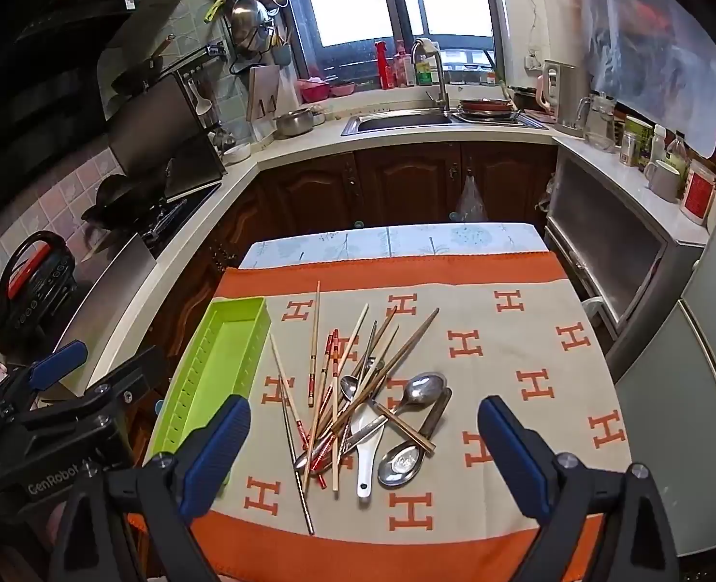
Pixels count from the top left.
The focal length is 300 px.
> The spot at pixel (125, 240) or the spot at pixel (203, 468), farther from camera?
The spot at pixel (125, 240).
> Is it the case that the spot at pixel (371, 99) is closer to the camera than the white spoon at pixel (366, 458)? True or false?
False.
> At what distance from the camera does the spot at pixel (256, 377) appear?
407 millimeters.
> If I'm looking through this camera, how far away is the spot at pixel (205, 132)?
639 millimeters.
